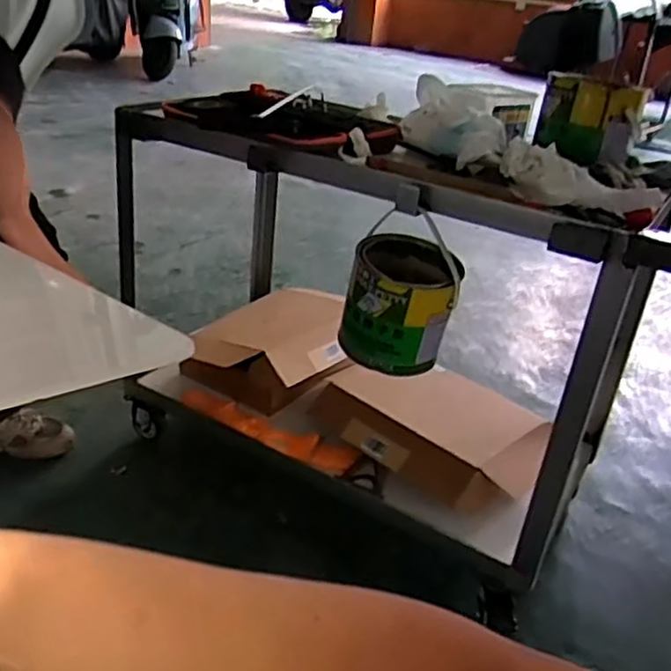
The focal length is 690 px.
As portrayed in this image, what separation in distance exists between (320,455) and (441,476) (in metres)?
0.238

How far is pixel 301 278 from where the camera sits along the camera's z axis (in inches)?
91.91

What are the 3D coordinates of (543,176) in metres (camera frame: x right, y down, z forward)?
(0.273, -0.209, 0.901)

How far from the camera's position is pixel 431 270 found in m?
1.041

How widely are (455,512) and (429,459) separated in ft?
0.342

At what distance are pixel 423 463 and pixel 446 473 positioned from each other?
0.044 meters

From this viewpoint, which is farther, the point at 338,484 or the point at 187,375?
the point at 187,375

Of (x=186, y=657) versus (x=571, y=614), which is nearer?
(x=186, y=657)

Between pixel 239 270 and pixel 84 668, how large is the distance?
6.310 feet

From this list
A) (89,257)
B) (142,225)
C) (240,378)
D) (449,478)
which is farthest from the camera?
(142,225)

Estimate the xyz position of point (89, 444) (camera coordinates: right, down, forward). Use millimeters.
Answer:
(-511, 226, 1426)

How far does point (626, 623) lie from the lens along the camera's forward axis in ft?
4.048

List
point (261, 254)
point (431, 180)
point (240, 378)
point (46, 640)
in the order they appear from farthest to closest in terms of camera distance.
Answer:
point (261, 254) → point (240, 378) → point (431, 180) → point (46, 640)

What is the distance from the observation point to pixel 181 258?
2.270 metres

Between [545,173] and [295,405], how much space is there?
673 millimetres

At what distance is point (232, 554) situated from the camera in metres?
1.327

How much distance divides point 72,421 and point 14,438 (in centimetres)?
12.7

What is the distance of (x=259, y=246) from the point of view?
1665 millimetres

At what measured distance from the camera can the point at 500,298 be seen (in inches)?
89.50

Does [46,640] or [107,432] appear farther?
[107,432]

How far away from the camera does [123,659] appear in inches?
10.89

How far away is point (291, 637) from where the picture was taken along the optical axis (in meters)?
0.295

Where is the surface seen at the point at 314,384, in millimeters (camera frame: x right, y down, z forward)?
(-41, 97, 1368)
